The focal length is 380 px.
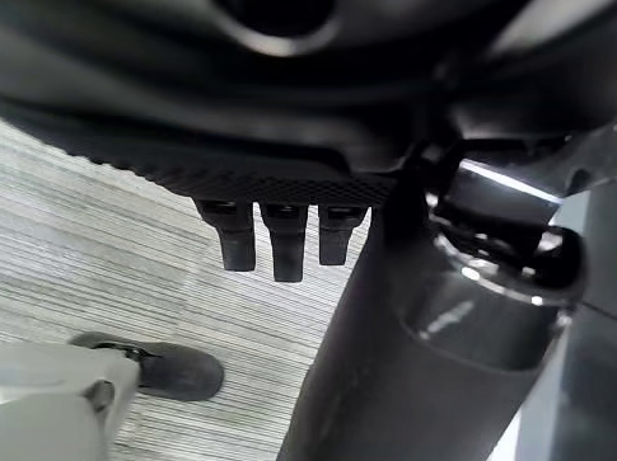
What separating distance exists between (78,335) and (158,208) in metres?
0.206

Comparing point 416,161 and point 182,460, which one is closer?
point 416,161

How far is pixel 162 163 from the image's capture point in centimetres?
7.5

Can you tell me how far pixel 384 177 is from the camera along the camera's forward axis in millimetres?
74

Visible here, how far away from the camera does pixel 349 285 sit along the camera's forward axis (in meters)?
0.084

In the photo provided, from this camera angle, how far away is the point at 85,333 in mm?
543

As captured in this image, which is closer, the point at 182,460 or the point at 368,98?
the point at 368,98

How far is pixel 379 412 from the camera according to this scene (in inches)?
2.82

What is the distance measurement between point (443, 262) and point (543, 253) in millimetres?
18

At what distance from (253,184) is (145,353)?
1.732 ft

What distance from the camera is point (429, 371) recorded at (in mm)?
64

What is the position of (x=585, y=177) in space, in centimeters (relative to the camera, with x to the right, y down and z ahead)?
(4.7, -0.9, 6.4)

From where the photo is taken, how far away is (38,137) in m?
0.071

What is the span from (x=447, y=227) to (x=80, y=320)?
59.6cm

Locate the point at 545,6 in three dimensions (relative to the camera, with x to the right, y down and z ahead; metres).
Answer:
(0.030, -0.028, 0.050)

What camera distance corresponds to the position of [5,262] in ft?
1.757

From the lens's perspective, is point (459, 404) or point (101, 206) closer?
point (459, 404)

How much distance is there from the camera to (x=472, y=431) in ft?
0.217

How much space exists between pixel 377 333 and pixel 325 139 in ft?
0.119

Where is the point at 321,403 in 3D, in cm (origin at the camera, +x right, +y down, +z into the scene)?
(0.3, 3.9, 8.4)
